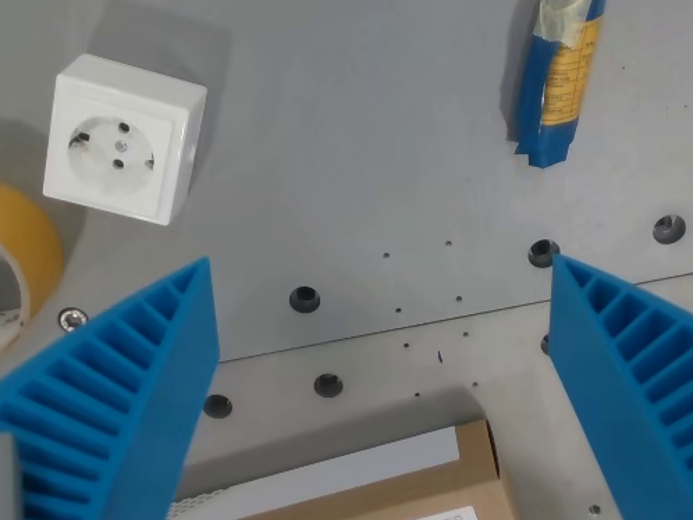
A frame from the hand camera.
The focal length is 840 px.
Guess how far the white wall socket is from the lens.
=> Roughly 41.8 cm.
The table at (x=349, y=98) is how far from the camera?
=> 44.3 cm.
